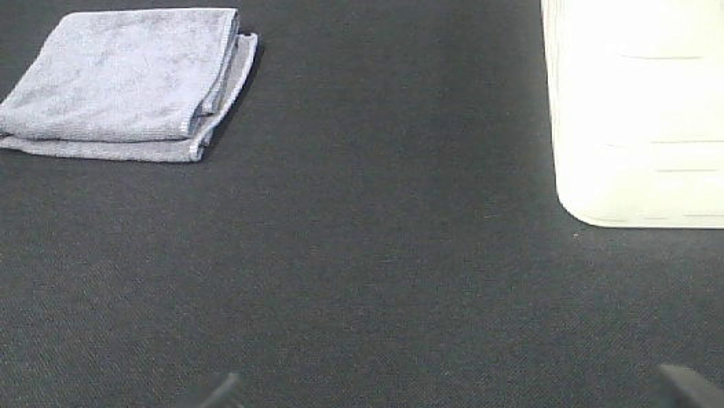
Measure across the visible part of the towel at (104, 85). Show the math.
Real size ≈ 17.4 cm
Edge pixels: (15, 85), (241, 85)
Size in the image = 241 − 15 = 226 px
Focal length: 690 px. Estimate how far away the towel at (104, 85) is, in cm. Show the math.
Distance from the camera = focal length × real size / size in the image = 690 × 17.4 / 226 = 53.1 cm
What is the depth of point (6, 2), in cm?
65.8
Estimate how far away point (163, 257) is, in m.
0.458
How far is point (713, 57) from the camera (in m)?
0.339
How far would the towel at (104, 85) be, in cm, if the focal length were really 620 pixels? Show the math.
Distance from the camera = focal length × real size / size in the image = 620 × 17.4 / 226 = 47.7 cm
